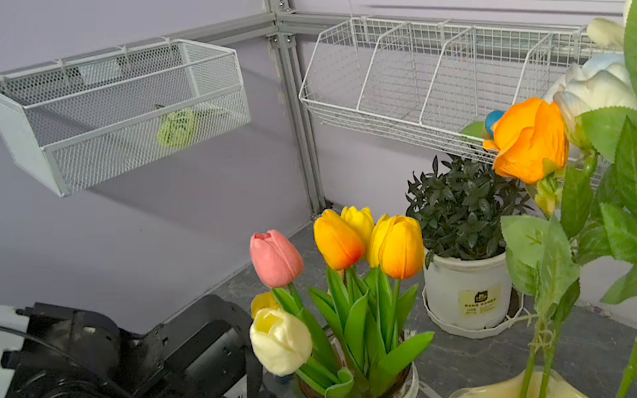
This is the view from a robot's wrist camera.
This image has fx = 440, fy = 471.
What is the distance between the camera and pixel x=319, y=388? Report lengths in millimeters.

about 349 millimeters

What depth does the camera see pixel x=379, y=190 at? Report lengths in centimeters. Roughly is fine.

about 88 centimeters

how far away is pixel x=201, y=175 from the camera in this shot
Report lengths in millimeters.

about 865 millimeters

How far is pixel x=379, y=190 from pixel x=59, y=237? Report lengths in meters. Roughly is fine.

about 0.52 meters

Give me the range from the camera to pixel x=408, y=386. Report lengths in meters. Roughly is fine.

about 0.35 meters

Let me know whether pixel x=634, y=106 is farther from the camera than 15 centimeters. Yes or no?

yes

